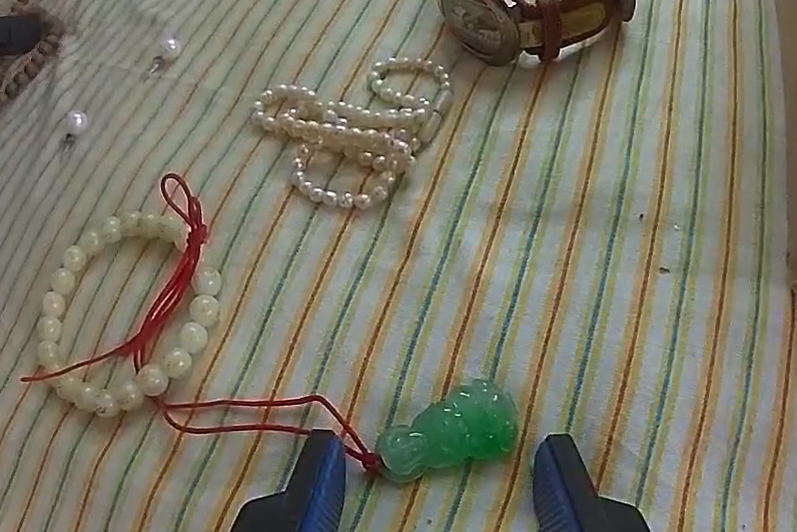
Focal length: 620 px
In this image, is the green pendant at pixel 450,432 narrower than 0.025 metres?
A: Yes
B: No

A: Yes

What's the as-the-crow-flies distance from the green pendant at pixel 450,432 to the striped cloth at pixel 625,292?
A: 0.01 metres
B: 0.05 metres
C: 0.03 metres
D: 0.02 metres

B: 0.05 metres

Let me know the length of the green pendant at pixel 450,432.
A: 0.06 metres
B: 0.03 metres

B: 0.03 metres

